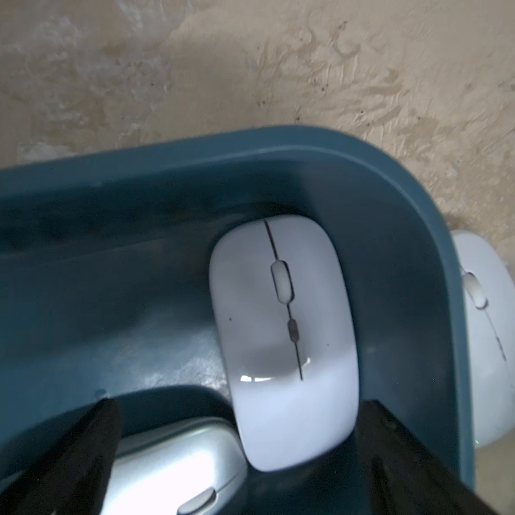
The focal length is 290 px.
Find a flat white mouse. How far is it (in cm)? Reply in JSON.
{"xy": [282, 329], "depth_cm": 11.1}
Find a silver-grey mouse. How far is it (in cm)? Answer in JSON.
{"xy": [177, 472], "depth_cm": 11.7}
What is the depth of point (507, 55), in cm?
13.9
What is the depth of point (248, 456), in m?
0.115
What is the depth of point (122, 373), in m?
0.122
